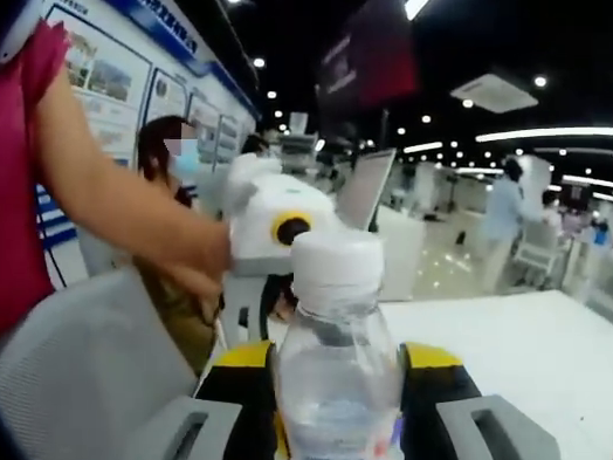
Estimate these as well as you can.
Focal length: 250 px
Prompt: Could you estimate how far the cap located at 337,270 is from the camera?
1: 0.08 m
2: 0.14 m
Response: 1

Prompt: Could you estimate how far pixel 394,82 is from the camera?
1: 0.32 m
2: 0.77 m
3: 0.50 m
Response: 3

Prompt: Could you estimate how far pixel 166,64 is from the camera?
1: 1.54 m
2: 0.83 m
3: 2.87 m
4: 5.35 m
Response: 1

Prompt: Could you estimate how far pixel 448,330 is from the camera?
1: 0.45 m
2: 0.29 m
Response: 1

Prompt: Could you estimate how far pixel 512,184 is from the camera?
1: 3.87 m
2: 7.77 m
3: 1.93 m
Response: 3

